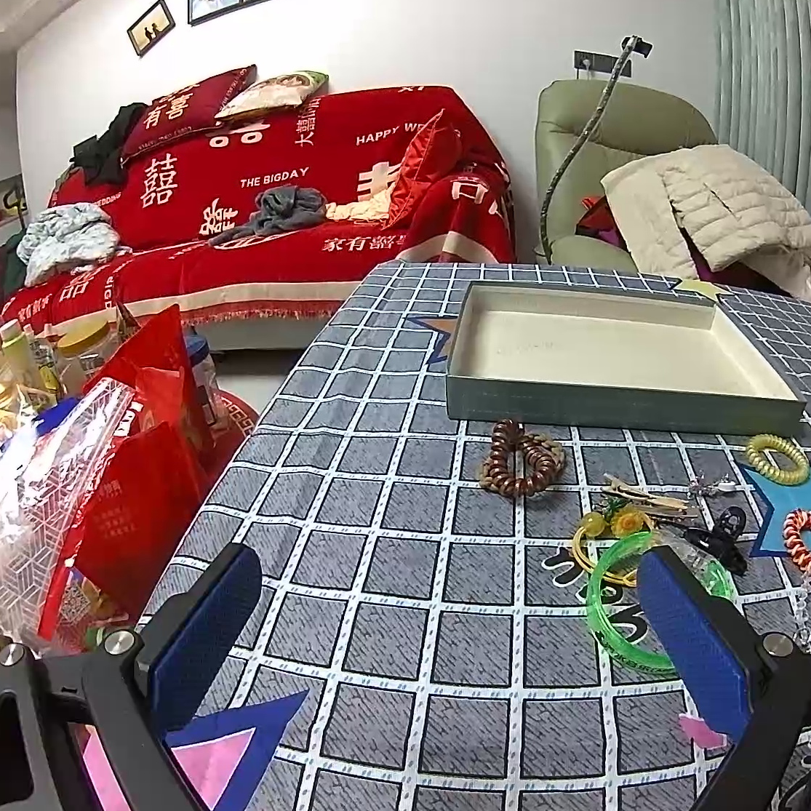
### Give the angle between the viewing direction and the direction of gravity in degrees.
56°.

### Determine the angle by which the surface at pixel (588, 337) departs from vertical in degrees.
88°.

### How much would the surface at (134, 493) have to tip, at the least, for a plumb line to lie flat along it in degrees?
10°.

